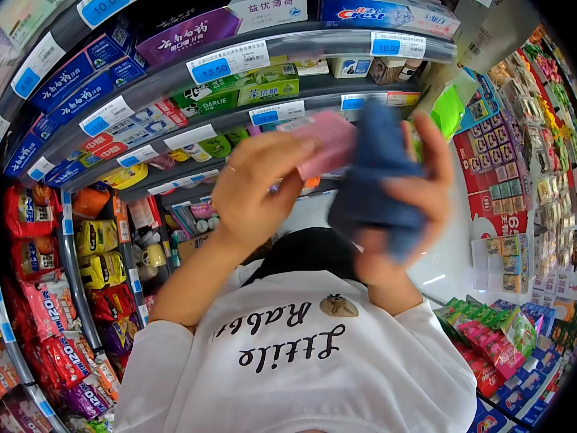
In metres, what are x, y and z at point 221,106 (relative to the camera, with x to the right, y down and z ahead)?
(-0.107, -0.185, 0.327)

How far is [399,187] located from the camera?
0.110 meters

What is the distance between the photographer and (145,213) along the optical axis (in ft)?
3.080

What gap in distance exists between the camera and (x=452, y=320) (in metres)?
0.664

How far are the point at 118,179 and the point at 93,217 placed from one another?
13.05 inches

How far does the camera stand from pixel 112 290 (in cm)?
58.3

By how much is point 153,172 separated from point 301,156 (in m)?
0.641

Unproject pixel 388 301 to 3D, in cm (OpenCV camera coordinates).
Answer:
(14.1, 11.5, 27.0)

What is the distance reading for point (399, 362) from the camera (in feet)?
0.578

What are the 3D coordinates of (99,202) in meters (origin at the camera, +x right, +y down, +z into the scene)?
(-0.744, -0.060, 0.648)

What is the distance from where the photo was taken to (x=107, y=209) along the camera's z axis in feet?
2.220

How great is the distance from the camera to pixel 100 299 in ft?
1.727

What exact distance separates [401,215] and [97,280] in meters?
0.848

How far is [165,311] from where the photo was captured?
10.01 inches

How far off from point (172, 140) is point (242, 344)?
0.359m

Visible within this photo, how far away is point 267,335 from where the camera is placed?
247 mm
